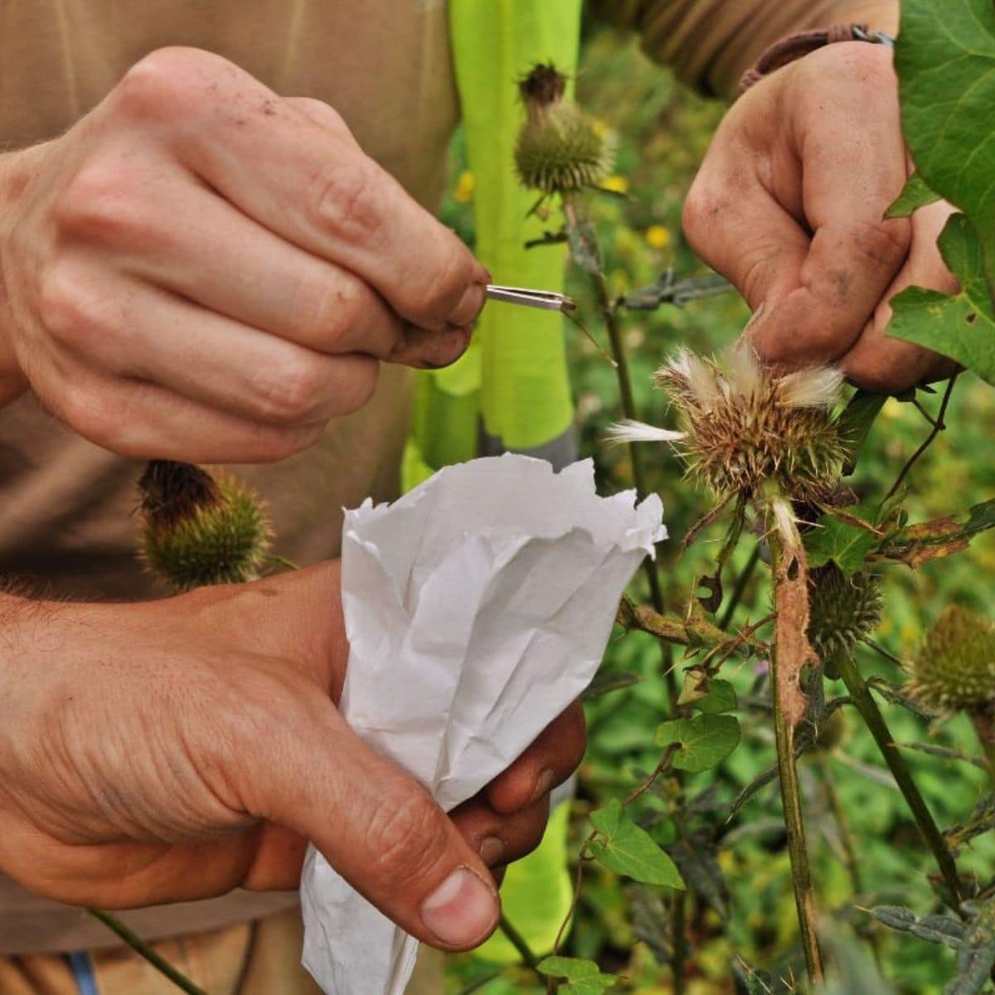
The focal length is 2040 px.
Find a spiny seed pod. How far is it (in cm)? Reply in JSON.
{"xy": [750, 423], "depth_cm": 43.5}
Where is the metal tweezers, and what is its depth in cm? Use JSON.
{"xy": [531, 298], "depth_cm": 47.4}
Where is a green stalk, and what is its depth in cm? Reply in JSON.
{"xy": [900, 773], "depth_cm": 44.2}
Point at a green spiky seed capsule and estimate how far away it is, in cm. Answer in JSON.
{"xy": [199, 527], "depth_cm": 54.4}
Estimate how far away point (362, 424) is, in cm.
63.2
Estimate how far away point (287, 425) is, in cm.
43.5
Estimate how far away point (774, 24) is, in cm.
63.3
